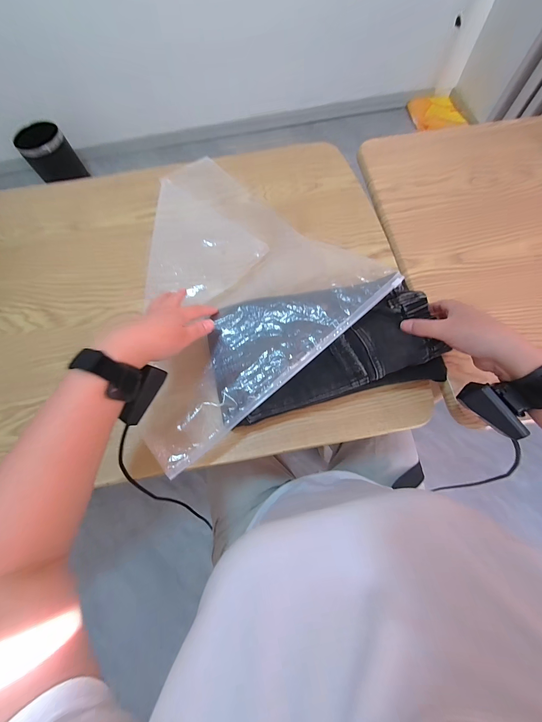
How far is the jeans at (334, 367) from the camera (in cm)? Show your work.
Endpoints: (213, 361), (430, 310)
True size ≈ 30.1 cm
Size in pixels = √((430 - 213)² + (361 - 310)²) = 223 px
Focal length ≈ 280 px
Depth = focal length · true size / size in pixels = 280 · 30.1 / 223 = 37.8 cm
